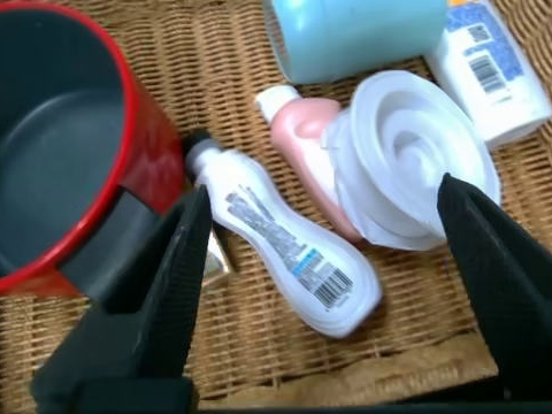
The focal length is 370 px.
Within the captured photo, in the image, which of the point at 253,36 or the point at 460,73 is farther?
the point at 253,36

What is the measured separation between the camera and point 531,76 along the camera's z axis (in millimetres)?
226

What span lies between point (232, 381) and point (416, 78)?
8.14 inches

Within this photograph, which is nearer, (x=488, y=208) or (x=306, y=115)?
(x=488, y=208)

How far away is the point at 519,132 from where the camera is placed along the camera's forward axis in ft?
0.760

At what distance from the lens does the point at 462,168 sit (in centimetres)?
20.9

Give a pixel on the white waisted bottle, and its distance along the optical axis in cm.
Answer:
(284, 246), 20.5 cm

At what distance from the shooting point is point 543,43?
0.228 meters

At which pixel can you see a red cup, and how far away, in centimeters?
(36,150), 24.1 centimeters

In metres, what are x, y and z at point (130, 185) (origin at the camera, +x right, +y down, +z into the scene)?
(-0.064, -0.009, 0.166)

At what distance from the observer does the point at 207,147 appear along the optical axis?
0.229 m

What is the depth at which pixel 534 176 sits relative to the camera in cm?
24.1

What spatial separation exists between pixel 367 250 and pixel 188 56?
0.190 metres

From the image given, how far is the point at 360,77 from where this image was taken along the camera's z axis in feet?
0.869

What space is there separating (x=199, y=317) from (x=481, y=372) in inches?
6.09

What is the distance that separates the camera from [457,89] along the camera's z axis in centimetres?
23.4

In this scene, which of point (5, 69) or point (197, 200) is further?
point (5, 69)

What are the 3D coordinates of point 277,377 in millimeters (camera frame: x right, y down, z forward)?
(1, 100, 218)

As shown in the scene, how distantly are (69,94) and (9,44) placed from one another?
4.2cm
